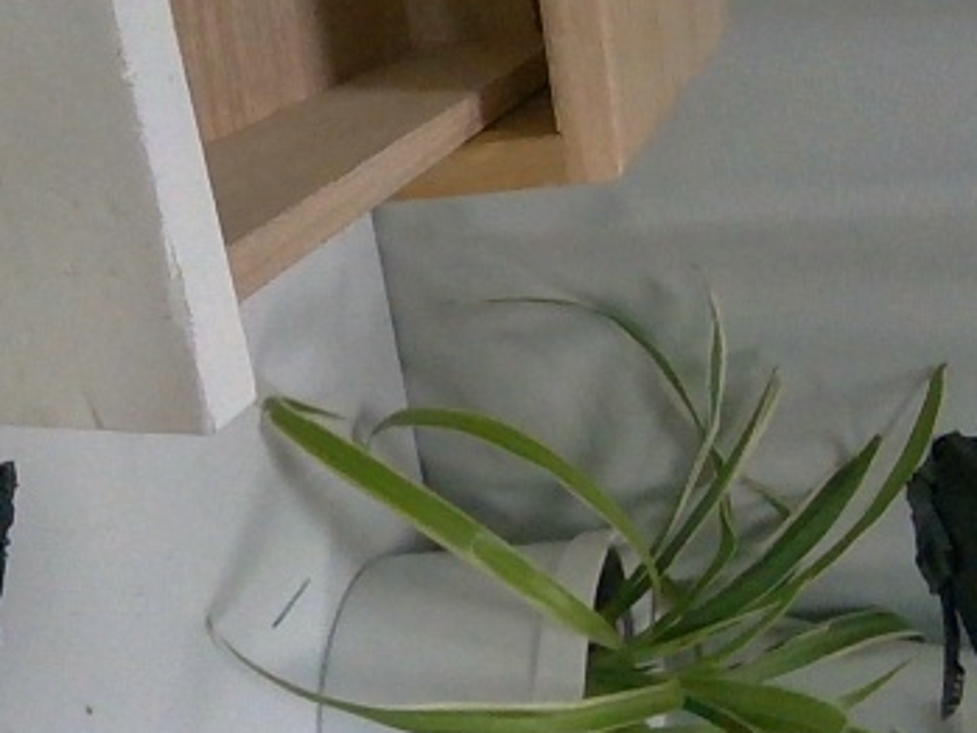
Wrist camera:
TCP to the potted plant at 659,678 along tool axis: 0.232 m
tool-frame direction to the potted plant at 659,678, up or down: down
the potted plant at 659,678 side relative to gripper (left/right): right
